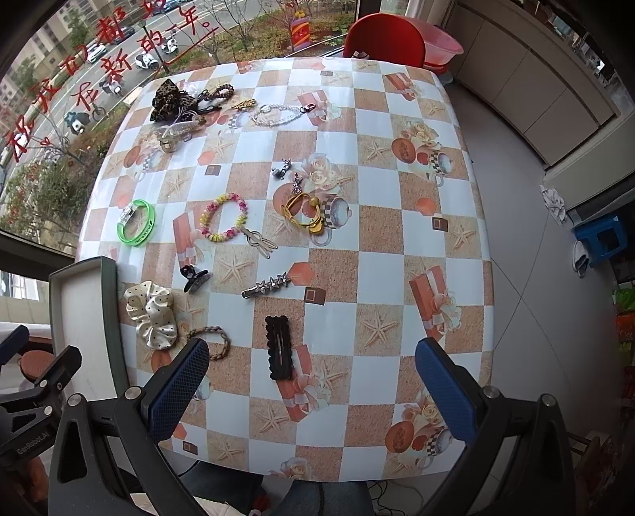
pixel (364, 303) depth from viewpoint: 29.9 cm
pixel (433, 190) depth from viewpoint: 32.3 cm
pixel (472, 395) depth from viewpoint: 6.4 cm
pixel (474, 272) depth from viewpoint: 29.5 cm
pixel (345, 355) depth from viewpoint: 28.8 cm
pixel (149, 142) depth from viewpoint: 35.4 cm
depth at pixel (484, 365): 26.8 cm
